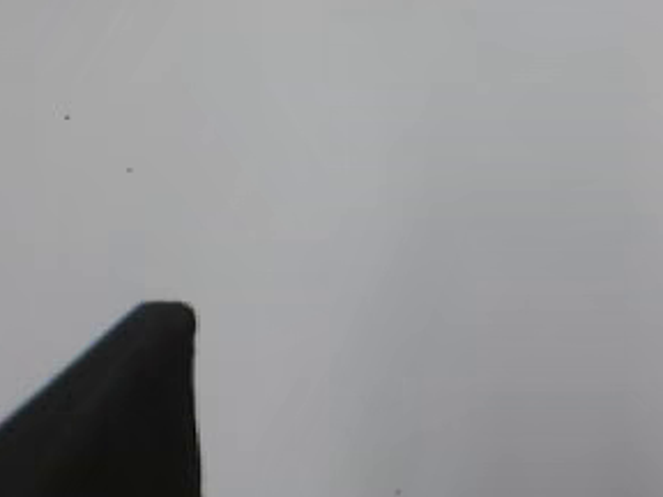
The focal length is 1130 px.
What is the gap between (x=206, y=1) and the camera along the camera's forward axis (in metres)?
0.439

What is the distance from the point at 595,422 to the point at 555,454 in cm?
1.7

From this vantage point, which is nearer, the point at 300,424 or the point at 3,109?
the point at 300,424

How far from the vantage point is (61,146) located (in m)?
0.404

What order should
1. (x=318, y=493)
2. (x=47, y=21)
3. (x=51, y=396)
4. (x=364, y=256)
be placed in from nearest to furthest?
(x=51, y=396)
(x=318, y=493)
(x=364, y=256)
(x=47, y=21)

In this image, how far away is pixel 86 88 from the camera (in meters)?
0.417

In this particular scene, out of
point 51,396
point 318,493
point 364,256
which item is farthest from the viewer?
point 364,256

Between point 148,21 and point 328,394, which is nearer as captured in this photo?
point 328,394

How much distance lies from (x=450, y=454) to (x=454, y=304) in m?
0.051

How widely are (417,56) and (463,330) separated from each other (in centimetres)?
11.7

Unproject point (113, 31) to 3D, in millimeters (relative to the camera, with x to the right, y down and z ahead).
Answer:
(-80, -81, 431)

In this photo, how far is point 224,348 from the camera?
364 millimetres

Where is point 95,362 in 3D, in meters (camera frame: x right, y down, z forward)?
(-0.021, 0.010, 0.106)

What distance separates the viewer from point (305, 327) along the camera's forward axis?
1.204ft

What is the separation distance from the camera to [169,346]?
11.0cm

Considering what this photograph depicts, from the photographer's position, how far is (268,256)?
0.381 meters

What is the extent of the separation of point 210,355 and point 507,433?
3.74 inches

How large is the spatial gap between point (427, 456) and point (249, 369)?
61mm

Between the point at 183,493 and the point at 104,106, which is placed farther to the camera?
the point at 104,106

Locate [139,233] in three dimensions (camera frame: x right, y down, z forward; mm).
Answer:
(-62, -5, 385)

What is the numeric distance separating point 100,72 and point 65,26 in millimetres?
26

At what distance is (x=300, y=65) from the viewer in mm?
423

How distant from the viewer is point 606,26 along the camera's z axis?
1.424 feet
